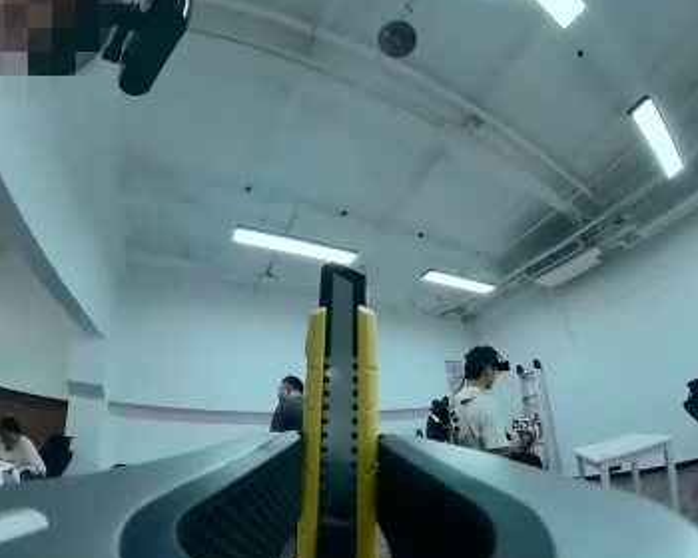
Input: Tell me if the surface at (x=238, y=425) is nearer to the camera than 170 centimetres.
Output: No
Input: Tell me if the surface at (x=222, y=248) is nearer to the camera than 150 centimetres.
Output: No
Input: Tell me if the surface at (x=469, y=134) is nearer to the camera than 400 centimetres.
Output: Yes
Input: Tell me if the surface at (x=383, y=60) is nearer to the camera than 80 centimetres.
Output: No
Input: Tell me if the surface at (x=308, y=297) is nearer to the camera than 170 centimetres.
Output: No
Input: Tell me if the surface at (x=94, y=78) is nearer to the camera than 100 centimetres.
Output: No
